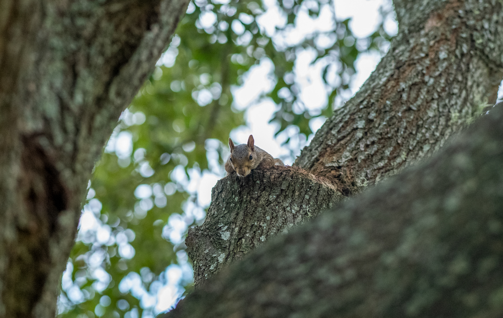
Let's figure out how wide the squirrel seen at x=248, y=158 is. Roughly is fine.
9 cm

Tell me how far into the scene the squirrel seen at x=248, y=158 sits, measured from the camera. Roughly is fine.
I'd estimate 94 cm.

